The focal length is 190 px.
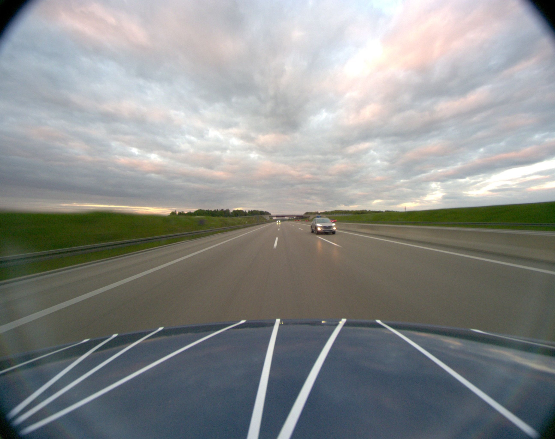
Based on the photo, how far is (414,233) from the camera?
1188cm

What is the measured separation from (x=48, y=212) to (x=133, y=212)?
651cm

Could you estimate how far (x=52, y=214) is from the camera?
35.2ft

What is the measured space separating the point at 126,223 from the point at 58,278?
918cm

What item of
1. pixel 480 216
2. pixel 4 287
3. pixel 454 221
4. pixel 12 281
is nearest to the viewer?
pixel 4 287

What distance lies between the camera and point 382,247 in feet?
34.4

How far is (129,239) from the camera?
43.7 ft

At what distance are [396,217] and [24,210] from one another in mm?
61706

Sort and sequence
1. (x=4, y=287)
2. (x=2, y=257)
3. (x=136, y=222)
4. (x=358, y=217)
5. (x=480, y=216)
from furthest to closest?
(x=358, y=217)
(x=480, y=216)
(x=136, y=222)
(x=2, y=257)
(x=4, y=287)

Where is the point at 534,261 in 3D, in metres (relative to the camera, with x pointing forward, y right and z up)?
(6.11, 8.01, -1.23)

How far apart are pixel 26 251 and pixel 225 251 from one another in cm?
805

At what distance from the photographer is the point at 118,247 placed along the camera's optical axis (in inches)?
362

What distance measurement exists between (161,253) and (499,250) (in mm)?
14933

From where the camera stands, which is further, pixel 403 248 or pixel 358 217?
pixel 358 217

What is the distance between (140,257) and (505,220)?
41199 mm

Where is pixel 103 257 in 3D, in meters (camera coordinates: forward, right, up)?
(9.29, -8.32, -1.68)

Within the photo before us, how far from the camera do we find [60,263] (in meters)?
7.72

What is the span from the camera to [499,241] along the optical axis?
725cm

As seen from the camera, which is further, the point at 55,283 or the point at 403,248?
the point at 403,248

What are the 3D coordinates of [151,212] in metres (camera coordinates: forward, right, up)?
(19.52, -12.69, 0.96)

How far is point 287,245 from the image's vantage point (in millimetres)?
12183

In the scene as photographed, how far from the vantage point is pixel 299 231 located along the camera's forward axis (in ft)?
83.3

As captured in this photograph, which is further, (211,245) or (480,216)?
(480,216)
